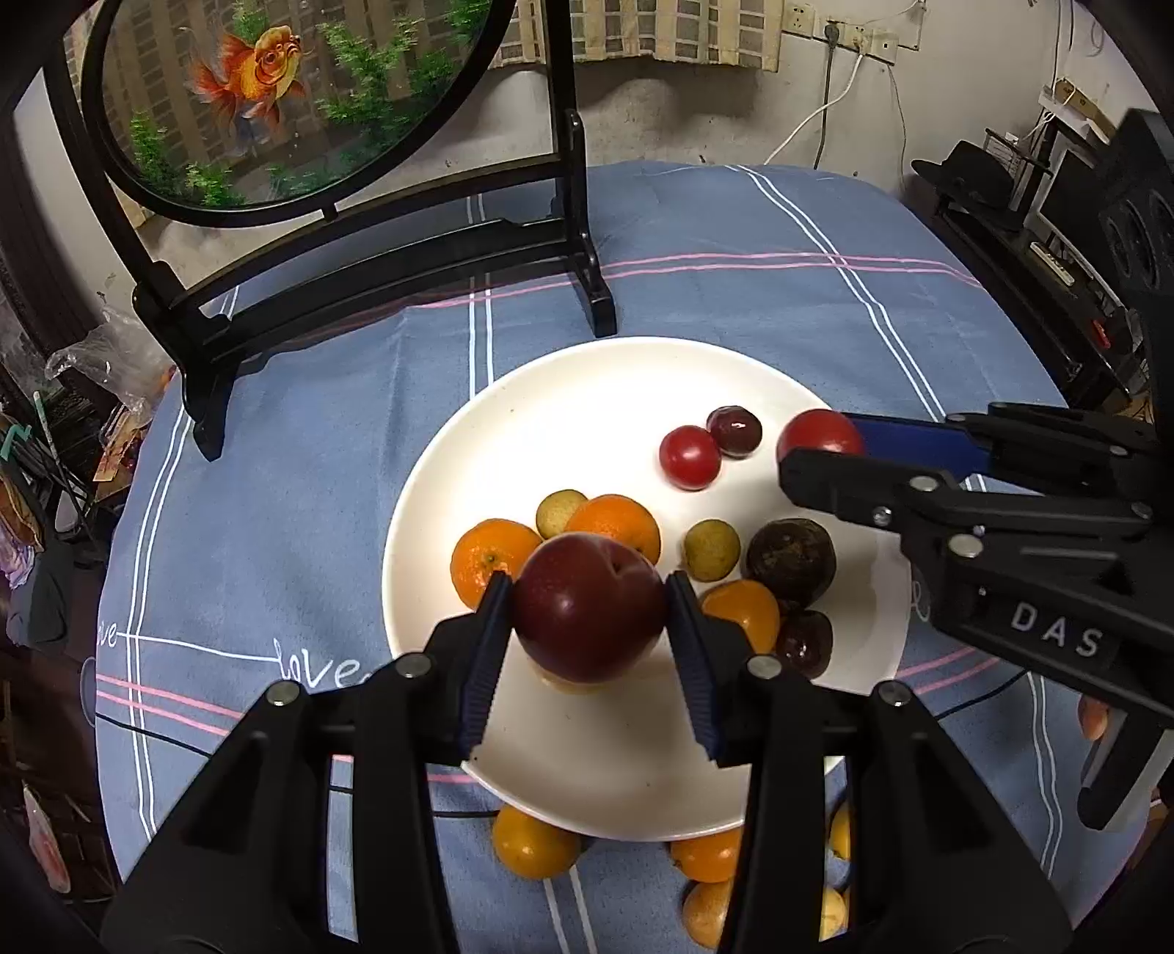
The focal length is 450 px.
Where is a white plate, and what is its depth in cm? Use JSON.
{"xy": [587, 410], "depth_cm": 25.5}
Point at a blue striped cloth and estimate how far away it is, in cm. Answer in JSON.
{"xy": [734, 243], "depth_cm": 34.0}
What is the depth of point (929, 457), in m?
0.114
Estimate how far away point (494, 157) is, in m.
0.775
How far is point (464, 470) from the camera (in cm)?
23.3
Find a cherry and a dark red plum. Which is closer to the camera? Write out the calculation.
Cherry: at (734, 430), depth ≈ 22.4 cm
Dark red plum: at (587, 616), depth ≈ 10.3 cm
Depths: 10.3 < 22.4
Closer to the camera: dark red plum
